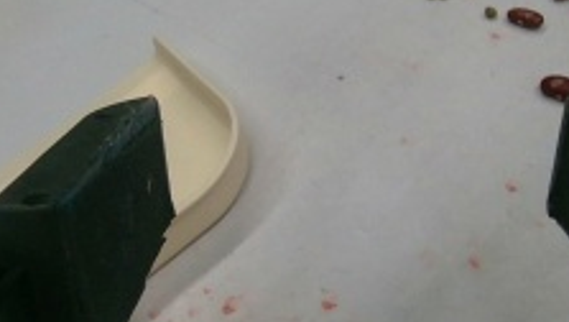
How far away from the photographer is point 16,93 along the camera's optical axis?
286 mm

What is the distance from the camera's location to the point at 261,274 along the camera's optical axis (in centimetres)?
18.0

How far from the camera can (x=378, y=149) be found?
0.196 metres

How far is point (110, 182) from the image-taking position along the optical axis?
0.083 m

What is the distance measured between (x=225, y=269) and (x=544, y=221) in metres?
0.102

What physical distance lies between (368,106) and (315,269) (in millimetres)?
69

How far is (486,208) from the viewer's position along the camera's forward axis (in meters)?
0.170

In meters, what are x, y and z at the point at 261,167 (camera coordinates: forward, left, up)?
(0.208, 0.008, -0.002)

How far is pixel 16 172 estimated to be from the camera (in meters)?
0.244

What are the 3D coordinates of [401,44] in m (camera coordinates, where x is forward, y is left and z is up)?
(0.225, -0.049, 0.048)

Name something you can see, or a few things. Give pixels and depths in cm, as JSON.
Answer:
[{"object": "dustpan", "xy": [205, 134], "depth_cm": 22.4}]

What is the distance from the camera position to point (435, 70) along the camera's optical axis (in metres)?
0.211

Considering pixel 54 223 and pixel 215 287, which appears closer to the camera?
pixel 54 223

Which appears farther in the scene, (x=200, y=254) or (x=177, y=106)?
(x=177, y=106)

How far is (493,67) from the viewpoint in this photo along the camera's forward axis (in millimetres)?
203

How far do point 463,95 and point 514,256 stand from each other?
6.7 centimetres

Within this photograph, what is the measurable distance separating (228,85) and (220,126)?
3.0cm

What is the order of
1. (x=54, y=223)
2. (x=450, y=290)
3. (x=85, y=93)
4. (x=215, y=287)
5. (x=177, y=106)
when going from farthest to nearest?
(x=85, y=93) > (x=177, y=106) > (x=215, y=287) > (x=450, y=290) > (x=54, y=223)
